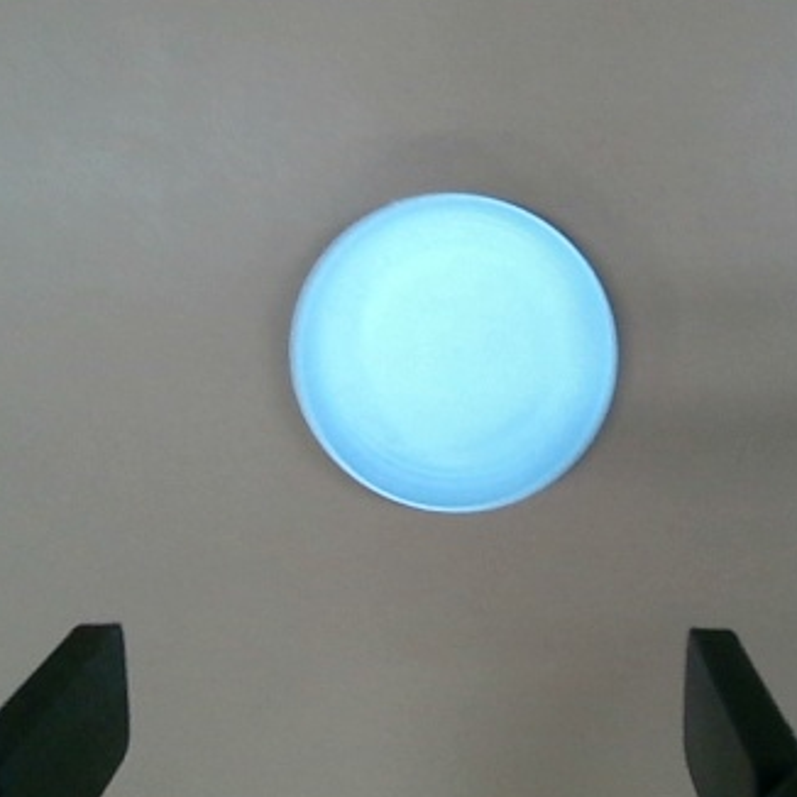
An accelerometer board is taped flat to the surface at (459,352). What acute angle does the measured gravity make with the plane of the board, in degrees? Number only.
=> 89
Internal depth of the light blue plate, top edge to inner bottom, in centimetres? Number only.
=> 1.5
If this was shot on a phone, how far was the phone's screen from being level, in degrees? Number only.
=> 12
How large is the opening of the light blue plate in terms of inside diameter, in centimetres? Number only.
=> 18.8
